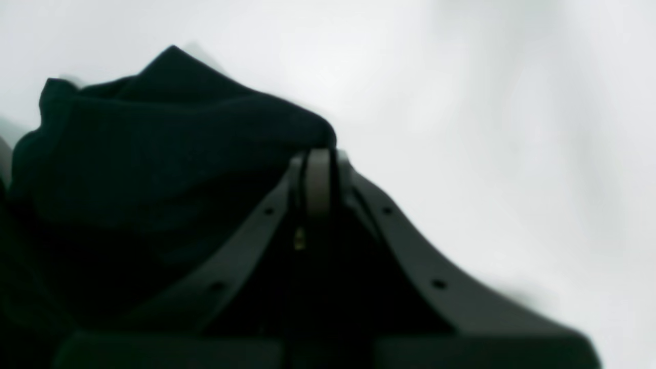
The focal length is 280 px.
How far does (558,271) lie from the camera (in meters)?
0.111

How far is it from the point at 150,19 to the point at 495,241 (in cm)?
20.9

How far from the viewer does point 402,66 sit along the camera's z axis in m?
0.125

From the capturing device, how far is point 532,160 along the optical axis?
11.3 centimetres

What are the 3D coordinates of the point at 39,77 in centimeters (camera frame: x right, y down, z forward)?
(-18.4, -6.8, 17.5)

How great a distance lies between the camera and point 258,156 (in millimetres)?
125

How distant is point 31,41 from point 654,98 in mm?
330

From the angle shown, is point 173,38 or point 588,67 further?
point 173,38

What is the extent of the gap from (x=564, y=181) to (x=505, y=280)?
46 millimetres

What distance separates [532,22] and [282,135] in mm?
113

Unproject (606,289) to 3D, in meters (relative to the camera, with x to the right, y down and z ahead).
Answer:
(0.108, 0.041, 0.108)

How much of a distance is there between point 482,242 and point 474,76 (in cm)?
7.0

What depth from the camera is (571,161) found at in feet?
0.362

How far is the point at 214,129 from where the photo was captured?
4.97 inches

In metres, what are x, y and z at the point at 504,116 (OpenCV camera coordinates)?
(0.072, -0.028, 0.116)

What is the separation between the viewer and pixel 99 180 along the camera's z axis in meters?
0.131

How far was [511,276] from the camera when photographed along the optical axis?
115 millimetres

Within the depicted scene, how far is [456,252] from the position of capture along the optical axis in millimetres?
120

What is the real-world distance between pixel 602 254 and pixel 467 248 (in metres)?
0.049
